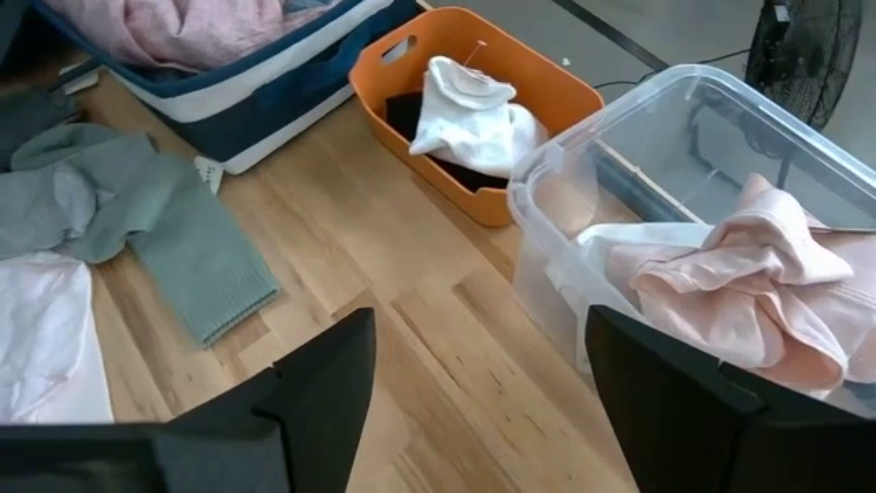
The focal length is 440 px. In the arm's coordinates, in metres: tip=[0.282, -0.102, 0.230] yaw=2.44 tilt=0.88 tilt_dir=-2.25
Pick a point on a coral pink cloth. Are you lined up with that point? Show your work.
Coral pink cloth: at (741, 280)
Going straight down, the gripper lands at: (472, 441)
Error right in the picture ≈ 0.131 m
Error up in the picture ≈ 0.056 m
Picture right, in the arm's axes = (cos(yaw), sin(yaw)) = (cos(2.44), sin(2.44)) = (-0.764, 0.645)
Picture up, in the arm's axes = (-sin(yaw), cos(yaw)) = (-0.645, -0.764)
Move = error right × picture right + error up × picture up = 0.131 × (-0.764, 0.645) + 0.056 × (-0.645, -0.764) = (-0.136, 0.042) m
New position = tip + move = (0.282, -0.102) + (-0.136, 0.042) = (0.146, -0.060) m
Length of the move = √((-0.136)² + 0.042²) = 0.142 m
Lined up (within 0.02 m)? 0.142 ≥ 0.02, so no
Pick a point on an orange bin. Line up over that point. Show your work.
Orange bin: at (575, 89)
Going straight down, the gripper lands at: (472, 441)
Error right in the picture ≈ 0.098 m
Error up in the picture ≈ 0.276 m
Picture right, in the arm's axes = (cos(yaw), sin(yaw)) = (cos(2.44), sin(2.44)) = (-0.764, 0.645)
Picture up, in the arm's axes = (-sin(yaw), cos(yaw)) = (-0.645, -0.764)
Move = error right × picture right + error up × picture up = 0.098 × (-0.764, 0.645) + 0.276 × (-0.645, -0.764) = (-0.253, -0.148) m
New position = tip + move = (0.282, -0.102) + (-0.253, -0.148) = (0.029, -0.250) m
Length of the move = √((-0.253)² + (-0.148)²) = 0.293 m
Already lined up (within 0.02 m)? 0.293 ≥ 0.02, so no
